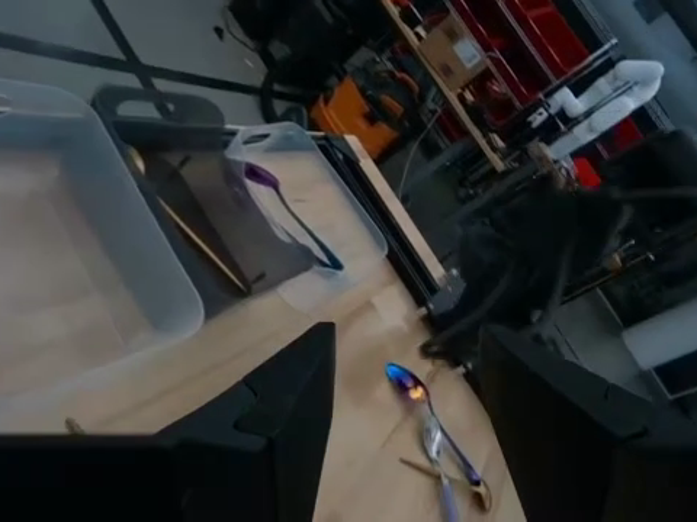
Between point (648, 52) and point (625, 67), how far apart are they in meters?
2.26

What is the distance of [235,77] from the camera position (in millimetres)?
2516

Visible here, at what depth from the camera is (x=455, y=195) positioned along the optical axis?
11.763 feet

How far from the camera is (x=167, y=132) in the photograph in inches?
17.93

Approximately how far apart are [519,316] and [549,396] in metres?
0.38

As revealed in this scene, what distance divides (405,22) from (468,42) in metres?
0.46

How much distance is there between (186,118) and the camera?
45.1cm

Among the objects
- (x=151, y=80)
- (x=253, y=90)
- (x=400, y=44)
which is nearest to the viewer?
(x=151, y=80)

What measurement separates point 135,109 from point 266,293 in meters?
0.21

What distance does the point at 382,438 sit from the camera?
0.51 metres

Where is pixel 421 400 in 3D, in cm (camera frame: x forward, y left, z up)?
(60.6, -9.6, -18.2)

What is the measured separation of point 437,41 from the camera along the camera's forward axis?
2.58 m

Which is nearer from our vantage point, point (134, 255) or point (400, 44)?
point (134, 255)

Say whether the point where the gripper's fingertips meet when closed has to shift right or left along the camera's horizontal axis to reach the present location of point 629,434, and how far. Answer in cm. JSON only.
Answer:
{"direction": "right", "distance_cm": 2.0}

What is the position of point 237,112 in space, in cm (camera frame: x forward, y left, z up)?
(234.7, 54.6, 73.4)

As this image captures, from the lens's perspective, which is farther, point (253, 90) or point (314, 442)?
point (253, 90)

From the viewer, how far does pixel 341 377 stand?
513 millimetres

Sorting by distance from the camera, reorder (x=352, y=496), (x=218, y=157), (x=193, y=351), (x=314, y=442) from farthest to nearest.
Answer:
(x=218, y=157) > (x=352, y=496) > (x=193, y=351) > (x=314, y=442)

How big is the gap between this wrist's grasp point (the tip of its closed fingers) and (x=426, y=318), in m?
0.64

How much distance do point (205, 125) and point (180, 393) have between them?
25.3 cm

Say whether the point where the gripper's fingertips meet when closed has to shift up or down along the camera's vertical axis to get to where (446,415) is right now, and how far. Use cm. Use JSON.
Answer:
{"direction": "down", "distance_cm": 19.1}

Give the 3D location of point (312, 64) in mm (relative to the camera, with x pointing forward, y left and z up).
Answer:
(2818, 210, 1174)

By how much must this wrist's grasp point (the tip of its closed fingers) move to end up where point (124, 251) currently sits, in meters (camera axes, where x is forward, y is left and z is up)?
(0.246, 0.181, 0.027)

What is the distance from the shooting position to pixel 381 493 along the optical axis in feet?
1.52

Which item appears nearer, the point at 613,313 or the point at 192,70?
the point at 192,70

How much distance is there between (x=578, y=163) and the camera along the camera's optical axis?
265.4 centimetres

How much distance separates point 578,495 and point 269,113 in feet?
8.65
